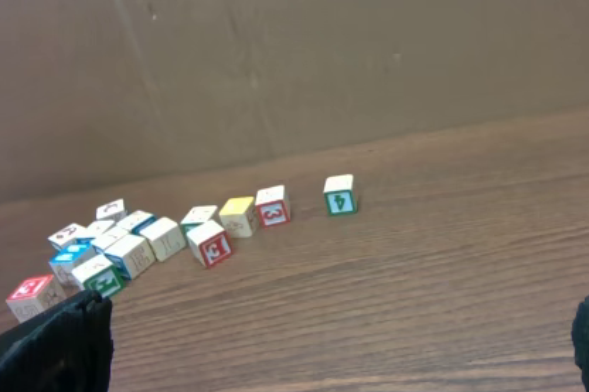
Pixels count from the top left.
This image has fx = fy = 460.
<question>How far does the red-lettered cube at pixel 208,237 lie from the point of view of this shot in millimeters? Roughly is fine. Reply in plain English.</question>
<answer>Roughly 438 mm from the viewpoint.</answer>
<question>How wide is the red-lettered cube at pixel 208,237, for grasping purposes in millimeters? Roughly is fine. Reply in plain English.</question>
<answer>About 35 mm, judging by the image.</answer>
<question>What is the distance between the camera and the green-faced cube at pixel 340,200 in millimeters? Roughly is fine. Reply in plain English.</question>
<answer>The camera is 477 mm from the green-faced cube at pixel 340,200.</answer>
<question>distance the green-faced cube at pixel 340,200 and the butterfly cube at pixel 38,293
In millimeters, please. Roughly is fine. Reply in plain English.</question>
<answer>~288 mm</answer>
